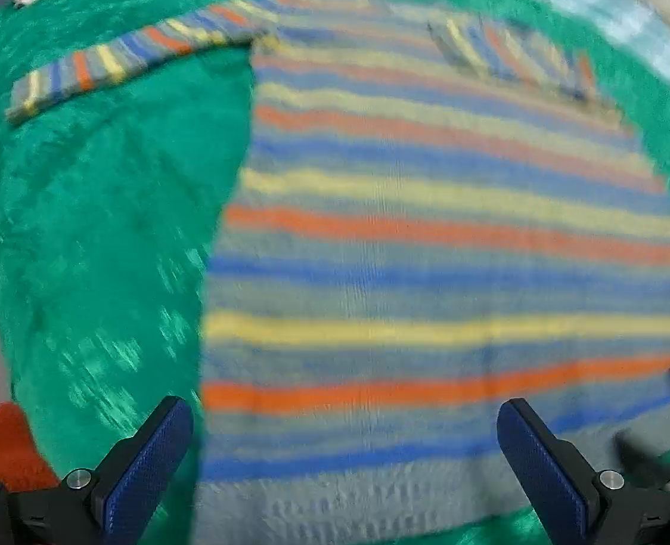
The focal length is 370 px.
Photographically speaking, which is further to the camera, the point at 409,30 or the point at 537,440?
the point at 409,30

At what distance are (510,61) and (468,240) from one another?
0.259m

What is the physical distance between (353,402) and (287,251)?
0.209 ft

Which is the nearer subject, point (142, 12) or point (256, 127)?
point (256, 127)

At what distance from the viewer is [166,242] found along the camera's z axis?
145 mm

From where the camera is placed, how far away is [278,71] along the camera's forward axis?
0.217m

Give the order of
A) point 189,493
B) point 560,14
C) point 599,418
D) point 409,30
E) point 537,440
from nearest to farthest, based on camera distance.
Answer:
point 537,440, point 189,493, point 599,418, point 409,30, point 560,14

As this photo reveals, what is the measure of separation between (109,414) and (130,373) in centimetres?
1.8

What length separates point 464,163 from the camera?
19.1cm

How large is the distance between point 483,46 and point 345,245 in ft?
0.987

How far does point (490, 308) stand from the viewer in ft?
0.476

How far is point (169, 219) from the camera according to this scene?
15.2 centimetres

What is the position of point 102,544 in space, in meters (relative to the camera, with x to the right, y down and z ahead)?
(-0.044, 0.049, 0.043)

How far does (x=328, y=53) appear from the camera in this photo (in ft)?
0.795

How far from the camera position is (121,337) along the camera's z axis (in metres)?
0.123

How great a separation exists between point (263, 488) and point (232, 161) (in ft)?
0.484

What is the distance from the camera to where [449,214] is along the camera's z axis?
0.168 meters

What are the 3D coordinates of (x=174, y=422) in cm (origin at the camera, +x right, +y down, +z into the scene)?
(-4.5, 4.1, 9.0)

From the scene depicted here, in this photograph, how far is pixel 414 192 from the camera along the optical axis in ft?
0.567

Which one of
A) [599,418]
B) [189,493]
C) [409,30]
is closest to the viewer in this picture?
[189,493]

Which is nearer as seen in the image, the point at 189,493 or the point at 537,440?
the point at 537,440

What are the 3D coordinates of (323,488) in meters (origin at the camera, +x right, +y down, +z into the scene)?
(-0.004, 0.069, 0.104)

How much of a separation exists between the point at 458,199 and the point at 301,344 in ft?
0.352
